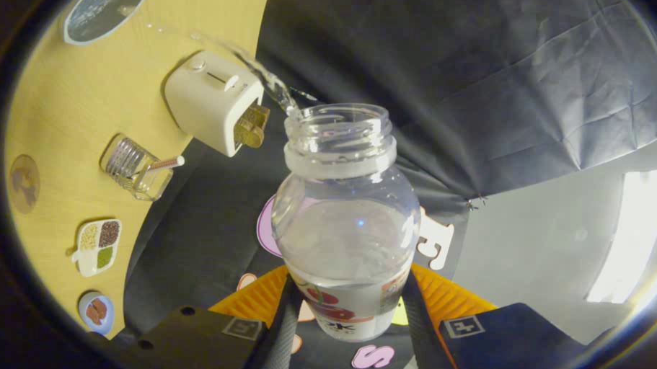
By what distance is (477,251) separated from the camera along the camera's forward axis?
115.2 cm

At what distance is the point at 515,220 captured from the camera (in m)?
1.086

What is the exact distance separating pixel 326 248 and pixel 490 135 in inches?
37.63

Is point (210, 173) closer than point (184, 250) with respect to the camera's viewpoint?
No

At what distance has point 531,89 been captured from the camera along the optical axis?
0.471 meters

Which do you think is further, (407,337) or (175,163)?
(407,337)

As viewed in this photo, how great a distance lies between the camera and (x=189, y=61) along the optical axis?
341mm

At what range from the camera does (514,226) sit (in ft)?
3.542

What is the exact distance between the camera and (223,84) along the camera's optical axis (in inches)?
14.22

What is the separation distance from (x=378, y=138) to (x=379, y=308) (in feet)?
0.321

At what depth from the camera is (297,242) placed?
9.1cm

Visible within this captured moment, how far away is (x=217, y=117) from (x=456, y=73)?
0.686m

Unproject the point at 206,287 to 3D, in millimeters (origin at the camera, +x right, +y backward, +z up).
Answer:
(-406, -629, -385)

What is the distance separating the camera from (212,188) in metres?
0.766

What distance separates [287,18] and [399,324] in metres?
1.478

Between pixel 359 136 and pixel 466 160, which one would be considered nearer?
pixel 359 136

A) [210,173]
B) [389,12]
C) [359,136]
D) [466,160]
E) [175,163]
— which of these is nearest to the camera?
[359,136]

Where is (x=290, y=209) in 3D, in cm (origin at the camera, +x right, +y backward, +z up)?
(-1.5, -9.2, -1.1)

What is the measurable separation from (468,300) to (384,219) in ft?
0.216

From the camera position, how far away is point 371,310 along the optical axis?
0.106 m

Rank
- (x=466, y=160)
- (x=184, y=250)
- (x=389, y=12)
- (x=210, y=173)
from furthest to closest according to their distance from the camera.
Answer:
(x=466, y=160), (x=210, y=173), (x=184, y=250), (x=389, y=12)

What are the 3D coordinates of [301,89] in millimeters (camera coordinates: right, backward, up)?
(-135, -994, 490)

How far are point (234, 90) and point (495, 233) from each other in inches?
58.93
